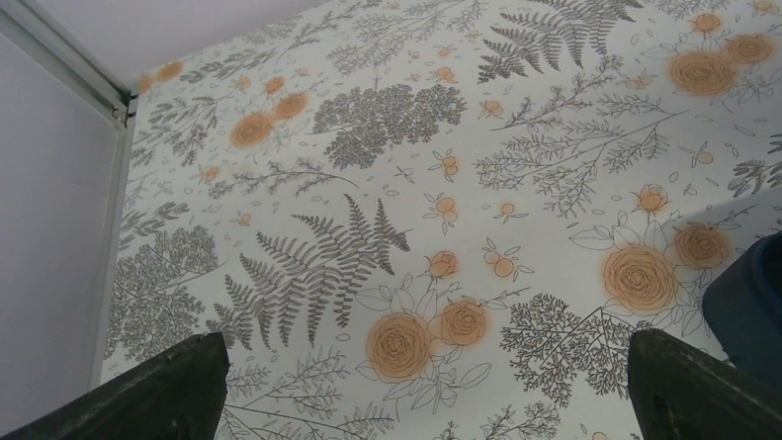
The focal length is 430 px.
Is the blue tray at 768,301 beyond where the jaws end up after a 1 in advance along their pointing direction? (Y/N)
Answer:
Y.
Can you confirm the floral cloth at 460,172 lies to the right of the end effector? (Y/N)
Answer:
Y.
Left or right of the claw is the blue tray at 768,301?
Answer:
The blue tray at 768,301? right.
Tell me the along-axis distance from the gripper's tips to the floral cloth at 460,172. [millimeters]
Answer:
Approx. 220 mm.
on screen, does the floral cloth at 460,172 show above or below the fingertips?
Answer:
The floral cloth at 460,172 appears above the fingertips in the picture.
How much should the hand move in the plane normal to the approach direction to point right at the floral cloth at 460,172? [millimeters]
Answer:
You'd move 27 mm to the right and 41 mm down.
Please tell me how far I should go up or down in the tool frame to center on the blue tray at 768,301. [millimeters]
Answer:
For the arm to point straight at the blue tray at 768,301, its up/down shift in the tool frame is 41 mm down.
